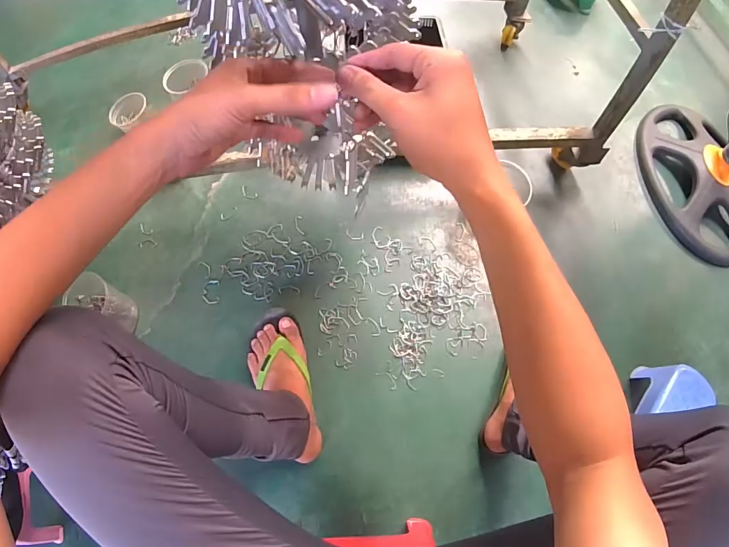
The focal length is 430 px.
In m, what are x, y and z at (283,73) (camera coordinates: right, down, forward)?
(-0.066, -0.165, 0.325)

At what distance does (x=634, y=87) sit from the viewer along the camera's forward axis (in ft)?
1.926

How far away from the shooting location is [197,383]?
1.430 ft

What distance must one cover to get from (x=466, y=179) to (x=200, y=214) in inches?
27.79

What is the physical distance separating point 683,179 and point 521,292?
1001mm

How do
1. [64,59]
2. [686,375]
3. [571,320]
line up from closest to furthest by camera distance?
[571,320] → [686,375] → [64,59]

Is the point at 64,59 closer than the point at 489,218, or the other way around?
the point at 489,218

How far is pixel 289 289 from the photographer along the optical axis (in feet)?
2.612

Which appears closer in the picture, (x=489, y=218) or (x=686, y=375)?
(x=489, y=218)

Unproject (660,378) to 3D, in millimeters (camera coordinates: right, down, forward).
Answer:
(554, 204, 645)

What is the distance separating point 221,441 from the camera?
1.426ft

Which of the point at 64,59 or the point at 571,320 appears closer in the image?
the point at 571,320

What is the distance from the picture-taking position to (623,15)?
53.4 centimetres

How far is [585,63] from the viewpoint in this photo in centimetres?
100.3

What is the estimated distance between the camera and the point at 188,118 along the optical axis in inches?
10.33

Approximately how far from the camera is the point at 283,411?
0.573m

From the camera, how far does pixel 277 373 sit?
2.218 ft

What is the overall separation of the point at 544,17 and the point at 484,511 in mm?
1288

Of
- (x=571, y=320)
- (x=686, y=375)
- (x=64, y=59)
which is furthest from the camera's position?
(x=64, y=59)

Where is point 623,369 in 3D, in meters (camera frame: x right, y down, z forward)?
(0.529, 0.203, 0.746)

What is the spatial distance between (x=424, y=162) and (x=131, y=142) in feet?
0.659

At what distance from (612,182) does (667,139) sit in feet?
0.932

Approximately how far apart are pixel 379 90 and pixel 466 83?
61 millimetres
